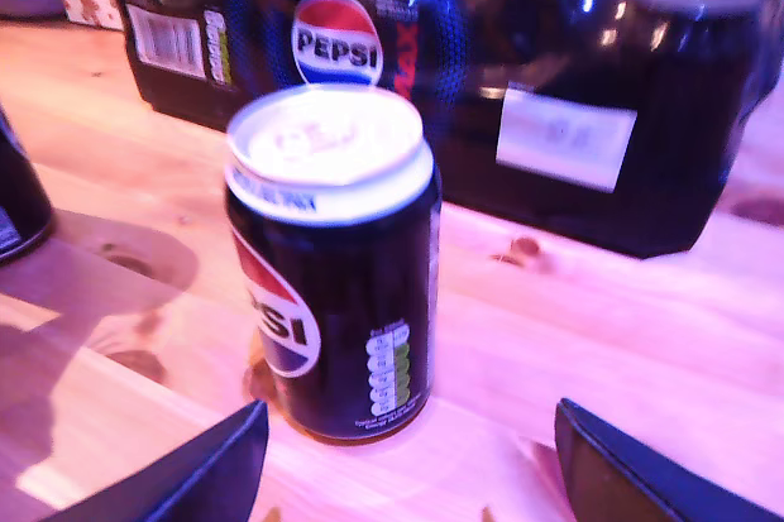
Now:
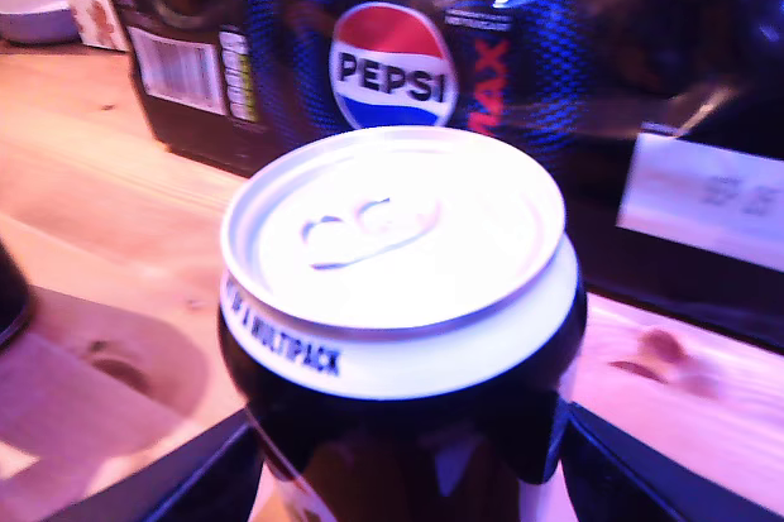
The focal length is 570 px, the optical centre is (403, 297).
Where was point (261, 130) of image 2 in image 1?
[235, 90]
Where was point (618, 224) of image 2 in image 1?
[497, 158]
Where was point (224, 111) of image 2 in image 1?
[205, 75]
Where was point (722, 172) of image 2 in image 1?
[557, 116]
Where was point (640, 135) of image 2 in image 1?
[507, 92]
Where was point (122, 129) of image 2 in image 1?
[110, 92]
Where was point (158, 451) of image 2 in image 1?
[164, 310]
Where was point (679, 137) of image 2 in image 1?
[531, 91]
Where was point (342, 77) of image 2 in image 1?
[300, 47]
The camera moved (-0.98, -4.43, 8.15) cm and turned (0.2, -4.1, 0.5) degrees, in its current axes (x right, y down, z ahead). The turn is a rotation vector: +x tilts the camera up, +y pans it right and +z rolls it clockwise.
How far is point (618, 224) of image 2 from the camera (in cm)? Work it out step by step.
Same point in image 1: (497, 158)
Lens distortion: small
With the camera's turn undone = (497, 158) rotated by (-0.2, 4.1, -0.5) degrees = (538, 157)
Disparity in x = 538 - 618 = -80 px
Pixels from centre = 538 - 403 = 135 px
Depth = (focal length * move right - pixels from centre * move ahead) / disparity = (570 * (-0.98) - 135 * 8.15) / (-80) = (-558.6 - 1100.25) / (-80) = -1658.85 / (-80) = 20.7 cm
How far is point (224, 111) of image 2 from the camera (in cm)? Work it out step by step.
Same point in image 1: (205, 75)
Lens distortion: small
With the camera's turn undone = (205, 75) rotated by (-0.2, 4.1, -0.5) degrees = (248, 84)
Disparity in y = 84 - 111 = -27 px
Pixels from centre = 84 - 297 = -213 px
Depth = (focal length * move down - pixels from centre * move ahead) / disparity = (570 * (-4.43) - (-213) * 8.15) / (-27) = (-2525.1 - (-1735.95)) / (-27) = -789.15 / (-27) = 29.2 cm
